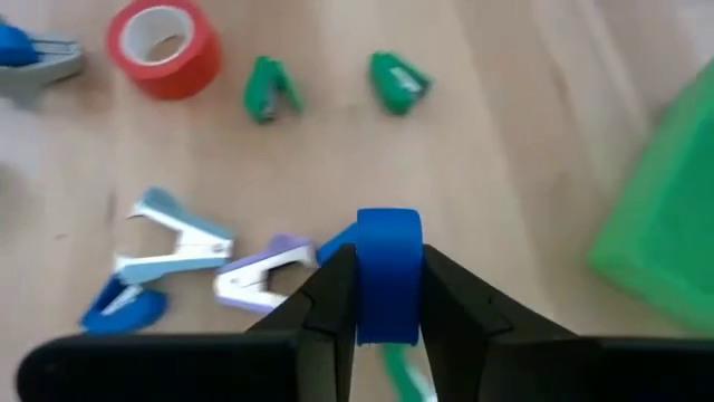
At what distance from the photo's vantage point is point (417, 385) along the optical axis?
6.95 inches

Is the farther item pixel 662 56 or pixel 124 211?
pixel 662 56

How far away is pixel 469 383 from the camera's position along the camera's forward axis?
0.07 metres

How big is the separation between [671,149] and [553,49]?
0.10 m

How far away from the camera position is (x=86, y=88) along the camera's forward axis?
0.24m

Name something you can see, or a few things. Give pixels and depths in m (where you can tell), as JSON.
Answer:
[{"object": "small blue stapler", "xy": [389, 268], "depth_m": 0.098}, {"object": "red tape", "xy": [165, 48]}]

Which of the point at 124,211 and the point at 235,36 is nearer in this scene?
the point at 124,211

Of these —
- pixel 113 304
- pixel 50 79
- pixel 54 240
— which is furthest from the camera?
pixel 50 79

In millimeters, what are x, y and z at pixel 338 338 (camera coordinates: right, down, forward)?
(-3, 24, 64)

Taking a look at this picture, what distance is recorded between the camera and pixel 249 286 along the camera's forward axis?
0.19m

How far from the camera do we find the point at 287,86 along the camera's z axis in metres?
0.22

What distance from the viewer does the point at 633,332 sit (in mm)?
190

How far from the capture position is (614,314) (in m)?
0.19

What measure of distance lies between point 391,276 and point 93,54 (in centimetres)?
26.6

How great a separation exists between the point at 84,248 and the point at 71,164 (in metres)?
0.06

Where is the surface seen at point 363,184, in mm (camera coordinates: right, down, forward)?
(4, -9, 215)

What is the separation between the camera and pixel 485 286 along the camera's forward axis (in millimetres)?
77

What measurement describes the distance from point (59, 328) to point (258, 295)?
0.11 m
